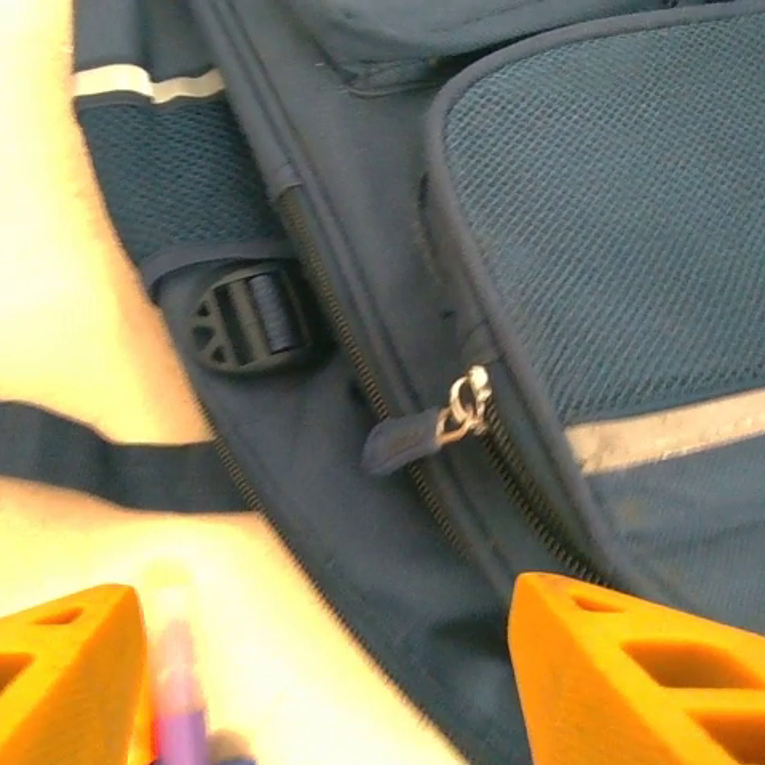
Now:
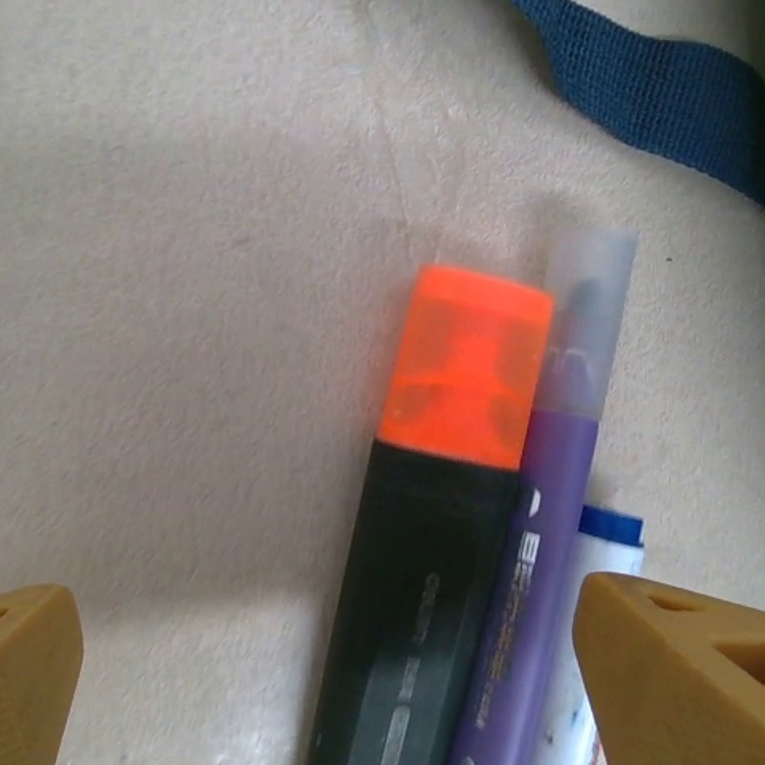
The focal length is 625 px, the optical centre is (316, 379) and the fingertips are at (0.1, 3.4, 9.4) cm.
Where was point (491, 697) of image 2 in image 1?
out of view
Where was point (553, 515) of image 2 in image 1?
out of view
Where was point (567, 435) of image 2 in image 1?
[179, 726]
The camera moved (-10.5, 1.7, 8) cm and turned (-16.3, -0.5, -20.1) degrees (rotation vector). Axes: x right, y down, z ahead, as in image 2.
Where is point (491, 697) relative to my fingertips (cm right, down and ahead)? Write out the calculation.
Same point in image 1: out of view, so can't triangulate
Estimated depth ≈ 11.2 cm
Right of the camera = (x - centre x) × depth / focal length = (491 - 316) × 11.2 / 625 = 3.1 cm
Down from the camera = (y - centre y) × depth / focal length = (697 - 379) × 11.2 / 625 = 5.7 cm
From the fingertips = (right, down, depth) - fingertips = (3.1, 5.7, 11.2) - (0.1, 3.4, 9.4) = (3.0, 2.3, 1.8) cm
Would the fingertips close on that exact spot? no
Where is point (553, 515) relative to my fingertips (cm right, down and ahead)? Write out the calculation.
Same point in image 1: out of view, so can't triangulate
Estimated depth ≈ 11.3 cm
Right of the camera = (x - centre x) × depth / focal length = (553 - 316) × 11.3 / 625 = 4.3 cm
Down from the camera = (y - centre y) × depth / focal length = (515 - 379) × 11.3 / 625 = 2.5 cm
From the fingertips = (right, down, depth) - fingertips = (4.3, 2.5, 11.3) - (0.1, 3.4, 9.4) = (4.2, -0.9, 1.9) cm
Would the fingertips close on that exact spot? no
